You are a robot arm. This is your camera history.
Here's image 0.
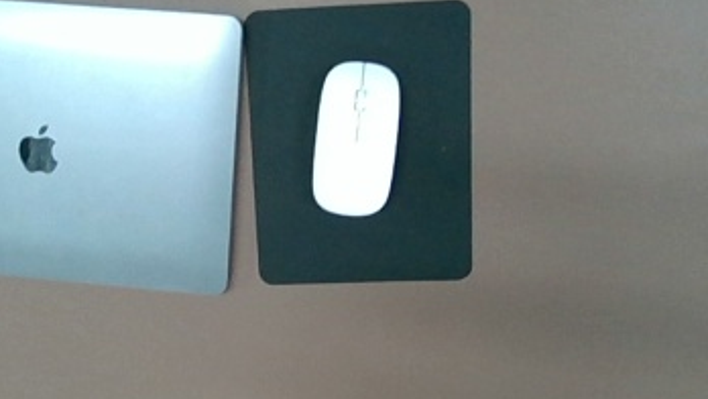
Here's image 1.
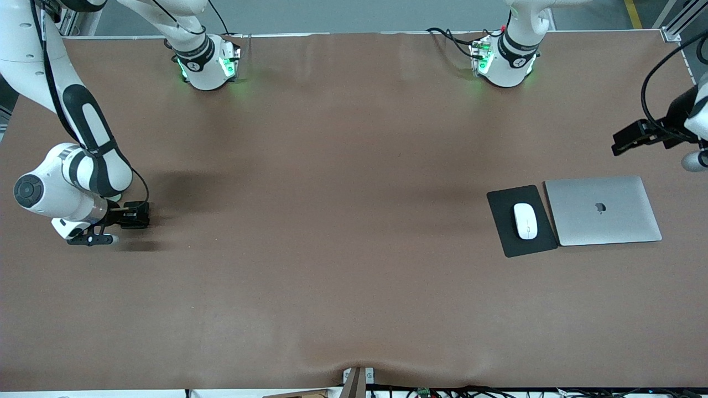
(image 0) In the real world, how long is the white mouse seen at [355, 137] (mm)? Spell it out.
One hundred thirteen millimetres
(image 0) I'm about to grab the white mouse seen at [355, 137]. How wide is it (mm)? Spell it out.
Fifty-nine millimetres
